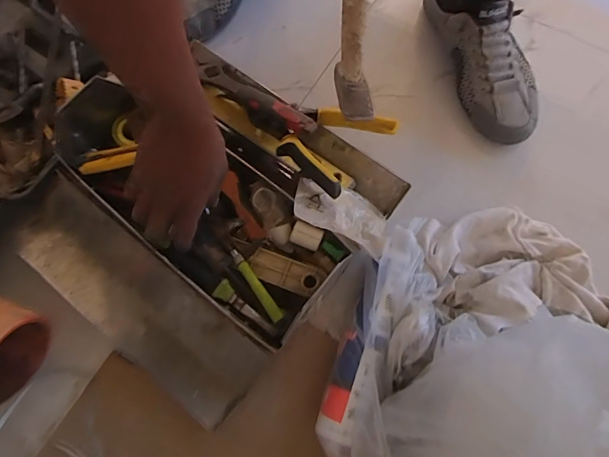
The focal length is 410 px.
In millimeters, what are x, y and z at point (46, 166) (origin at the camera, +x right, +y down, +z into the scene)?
(-329, -79, 515)

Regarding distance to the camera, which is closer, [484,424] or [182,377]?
[484,424]

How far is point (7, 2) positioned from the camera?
0.598 m

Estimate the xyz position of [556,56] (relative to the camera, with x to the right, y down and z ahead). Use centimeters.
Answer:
(36.6, -25.1, 62.2)

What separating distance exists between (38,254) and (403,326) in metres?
0.456

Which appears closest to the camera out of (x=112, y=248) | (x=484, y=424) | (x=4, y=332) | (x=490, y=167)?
(x=484, y=424)

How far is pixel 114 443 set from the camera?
47.1 centimetres

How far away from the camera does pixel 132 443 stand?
47.6 cm

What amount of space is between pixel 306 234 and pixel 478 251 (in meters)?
0.217

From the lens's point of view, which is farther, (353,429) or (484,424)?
(353,429)

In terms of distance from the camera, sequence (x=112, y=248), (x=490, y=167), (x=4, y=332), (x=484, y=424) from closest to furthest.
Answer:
(x=484, y=424) → (x=4, y=332) → (x=112, y=248) → (x=490, y=167)

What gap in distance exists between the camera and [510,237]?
1.670 ft

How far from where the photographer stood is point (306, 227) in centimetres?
48.7

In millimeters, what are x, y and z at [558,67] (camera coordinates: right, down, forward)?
(367, -233, 619)

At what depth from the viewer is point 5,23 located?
58.5cm

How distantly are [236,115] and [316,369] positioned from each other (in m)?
0.346

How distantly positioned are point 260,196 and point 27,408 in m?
0.380

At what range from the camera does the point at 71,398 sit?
0.493 meters

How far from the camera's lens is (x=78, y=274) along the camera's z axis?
0.514 m

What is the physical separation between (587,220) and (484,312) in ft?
0.722

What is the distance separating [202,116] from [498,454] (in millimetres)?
374

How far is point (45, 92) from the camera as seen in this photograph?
1.815ft

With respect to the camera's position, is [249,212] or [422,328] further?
[249,212]
